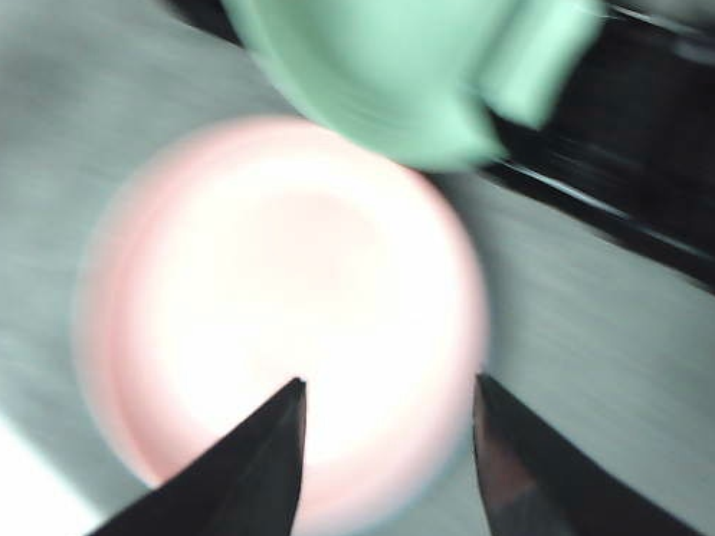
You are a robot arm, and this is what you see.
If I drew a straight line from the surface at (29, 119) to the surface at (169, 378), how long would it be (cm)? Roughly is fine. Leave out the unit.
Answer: 22
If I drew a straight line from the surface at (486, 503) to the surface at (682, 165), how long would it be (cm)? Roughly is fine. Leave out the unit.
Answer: 25
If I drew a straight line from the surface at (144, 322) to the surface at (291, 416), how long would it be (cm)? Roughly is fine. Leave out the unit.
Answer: 27
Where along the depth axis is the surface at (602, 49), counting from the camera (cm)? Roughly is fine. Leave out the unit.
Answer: 33
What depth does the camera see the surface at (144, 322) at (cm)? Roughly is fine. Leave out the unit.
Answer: 36
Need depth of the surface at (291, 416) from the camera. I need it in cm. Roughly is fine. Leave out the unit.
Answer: 11
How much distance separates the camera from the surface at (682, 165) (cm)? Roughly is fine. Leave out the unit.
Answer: 30
